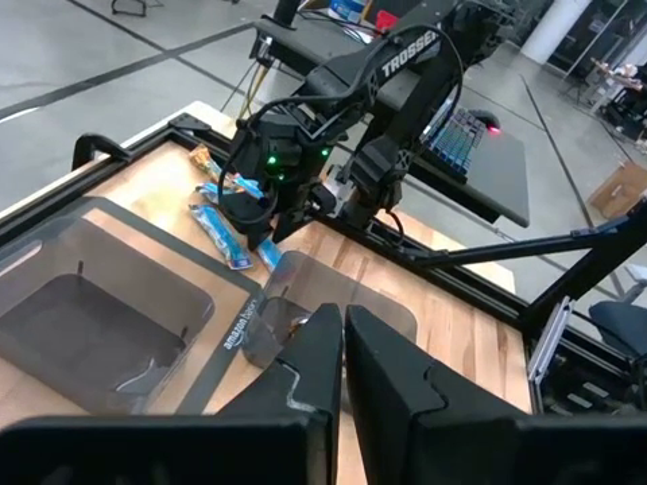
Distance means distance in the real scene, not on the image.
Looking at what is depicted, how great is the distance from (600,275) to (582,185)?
12.856ft

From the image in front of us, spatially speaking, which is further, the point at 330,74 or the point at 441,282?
the point at 441,282

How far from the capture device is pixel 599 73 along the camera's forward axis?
17.762 ft

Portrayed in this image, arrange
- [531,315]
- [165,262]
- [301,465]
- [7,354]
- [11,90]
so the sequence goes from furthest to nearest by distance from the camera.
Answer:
[11,90], [531,315], [165,262], [7,354], [301,465]

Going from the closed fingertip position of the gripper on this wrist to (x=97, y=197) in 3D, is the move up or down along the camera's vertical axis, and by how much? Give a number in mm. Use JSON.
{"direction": "up", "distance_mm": 84}

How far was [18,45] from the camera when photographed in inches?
90.92

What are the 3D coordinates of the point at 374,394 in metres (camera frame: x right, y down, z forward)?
(0.009, 0.027, 0.077)

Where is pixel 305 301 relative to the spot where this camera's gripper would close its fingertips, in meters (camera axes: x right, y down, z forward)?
(-0.031, 0.062, 0.503)

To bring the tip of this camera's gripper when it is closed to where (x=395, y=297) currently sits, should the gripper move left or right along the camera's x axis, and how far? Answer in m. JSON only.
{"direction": "right", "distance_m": 0.111}

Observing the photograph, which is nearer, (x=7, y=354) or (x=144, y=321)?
(x=7, y=354)

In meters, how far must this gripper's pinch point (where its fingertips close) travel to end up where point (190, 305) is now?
0.39

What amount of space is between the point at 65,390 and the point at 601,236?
2.382ft

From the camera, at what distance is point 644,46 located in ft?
16.65

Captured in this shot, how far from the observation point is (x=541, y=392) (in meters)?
0.73

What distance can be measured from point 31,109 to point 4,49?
22.69 inches

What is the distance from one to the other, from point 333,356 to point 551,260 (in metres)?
3.29

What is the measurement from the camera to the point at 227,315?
1.795 feet

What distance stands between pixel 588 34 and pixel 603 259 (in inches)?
234.67

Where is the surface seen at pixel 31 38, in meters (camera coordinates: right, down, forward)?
(-1.669, -1.168, 2.402)

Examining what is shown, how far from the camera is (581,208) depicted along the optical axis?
12.351ft

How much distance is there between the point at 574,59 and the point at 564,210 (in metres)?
3.02

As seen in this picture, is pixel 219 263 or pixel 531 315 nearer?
pixel 219 263

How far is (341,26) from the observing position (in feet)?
4.05

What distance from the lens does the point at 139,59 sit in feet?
8.95

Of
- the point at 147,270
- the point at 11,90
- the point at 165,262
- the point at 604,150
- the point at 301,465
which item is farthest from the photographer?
the point at 604,150

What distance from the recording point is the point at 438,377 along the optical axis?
0.07m

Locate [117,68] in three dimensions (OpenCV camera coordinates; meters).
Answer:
(-1.235, -1.047, 2.555)
